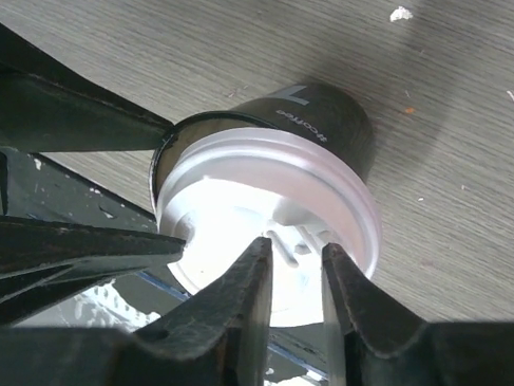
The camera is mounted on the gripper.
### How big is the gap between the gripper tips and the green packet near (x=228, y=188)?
Not in frame

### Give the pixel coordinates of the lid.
(x=269, y=199)

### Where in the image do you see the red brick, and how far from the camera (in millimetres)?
No red brick visible

